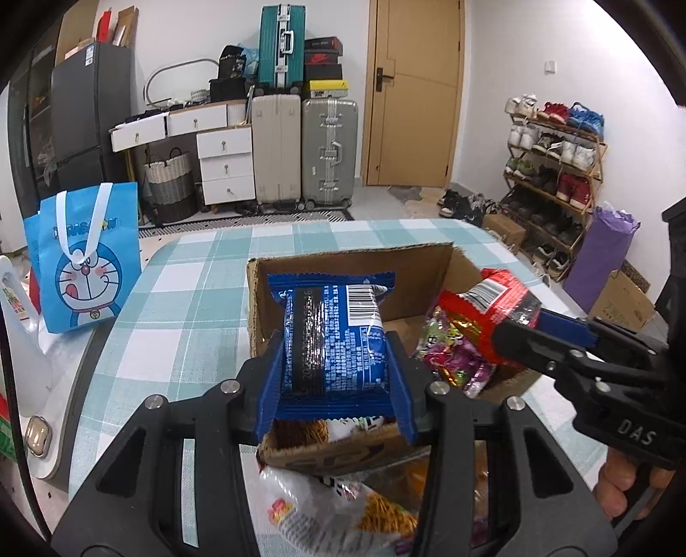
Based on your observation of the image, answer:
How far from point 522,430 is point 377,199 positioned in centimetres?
241.2

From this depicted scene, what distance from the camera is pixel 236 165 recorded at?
186.0cm

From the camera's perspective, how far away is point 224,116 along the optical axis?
161.6 cm

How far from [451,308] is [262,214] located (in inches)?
79.24

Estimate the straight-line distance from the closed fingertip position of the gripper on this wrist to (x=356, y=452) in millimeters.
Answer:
82

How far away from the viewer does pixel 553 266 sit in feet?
4.79

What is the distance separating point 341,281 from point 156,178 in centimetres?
221.9

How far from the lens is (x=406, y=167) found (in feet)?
8.75

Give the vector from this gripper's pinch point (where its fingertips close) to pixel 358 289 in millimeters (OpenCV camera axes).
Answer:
(12, -24, 6)

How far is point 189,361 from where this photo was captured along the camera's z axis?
30.1 centimetres

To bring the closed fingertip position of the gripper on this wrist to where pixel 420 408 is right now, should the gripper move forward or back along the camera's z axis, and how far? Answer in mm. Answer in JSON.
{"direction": "back", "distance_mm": 61}

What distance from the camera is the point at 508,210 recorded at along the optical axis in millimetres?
1838

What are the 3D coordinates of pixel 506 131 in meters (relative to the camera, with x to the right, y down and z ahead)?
(1.661, -1.327, 1.902)

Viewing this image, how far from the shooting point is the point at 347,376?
106 millimetres

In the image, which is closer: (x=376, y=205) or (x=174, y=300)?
(x=174, y=300)

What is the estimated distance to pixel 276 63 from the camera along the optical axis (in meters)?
1.53

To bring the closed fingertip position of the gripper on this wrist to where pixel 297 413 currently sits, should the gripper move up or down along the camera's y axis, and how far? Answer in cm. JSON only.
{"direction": "down", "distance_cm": 2.9}

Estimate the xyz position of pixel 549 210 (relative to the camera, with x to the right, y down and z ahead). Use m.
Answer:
(1.678, -0.456, 1.524)

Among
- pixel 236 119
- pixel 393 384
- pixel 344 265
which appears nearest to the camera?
pixel 393 384

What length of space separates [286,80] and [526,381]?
218.7cm

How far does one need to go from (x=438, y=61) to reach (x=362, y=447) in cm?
320.9

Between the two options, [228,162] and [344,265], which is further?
[228,162]

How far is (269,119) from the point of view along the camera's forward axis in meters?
1.69

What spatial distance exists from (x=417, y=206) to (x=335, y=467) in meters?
2.35

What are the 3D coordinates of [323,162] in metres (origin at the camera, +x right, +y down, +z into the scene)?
(-0.087, -0.832, 1.954)

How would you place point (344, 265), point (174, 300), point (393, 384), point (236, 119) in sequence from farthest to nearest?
point (236, 119)
point (174, 300)
point (344, 265)
point (393, 384)

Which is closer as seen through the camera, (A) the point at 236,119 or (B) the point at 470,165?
(A) the point at 236,119
